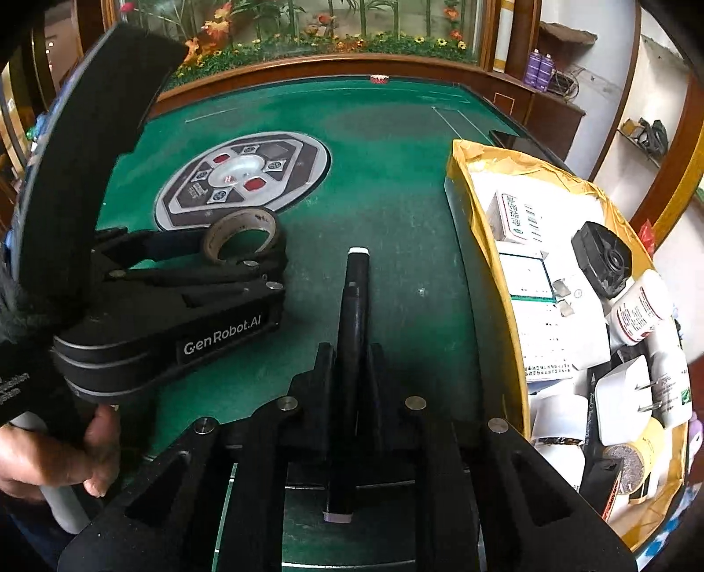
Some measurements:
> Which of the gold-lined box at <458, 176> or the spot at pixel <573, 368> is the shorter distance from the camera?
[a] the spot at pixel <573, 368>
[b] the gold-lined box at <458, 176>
a
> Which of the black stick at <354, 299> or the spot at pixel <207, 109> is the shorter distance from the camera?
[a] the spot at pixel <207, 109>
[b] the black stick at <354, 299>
b
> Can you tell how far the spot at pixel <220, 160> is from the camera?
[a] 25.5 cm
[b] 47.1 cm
a
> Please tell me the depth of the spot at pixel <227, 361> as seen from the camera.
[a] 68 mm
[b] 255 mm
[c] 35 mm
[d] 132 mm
d
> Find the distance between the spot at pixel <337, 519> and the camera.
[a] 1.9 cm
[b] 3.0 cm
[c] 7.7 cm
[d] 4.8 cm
c
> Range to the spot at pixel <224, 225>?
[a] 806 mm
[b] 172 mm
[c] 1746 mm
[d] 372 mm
b
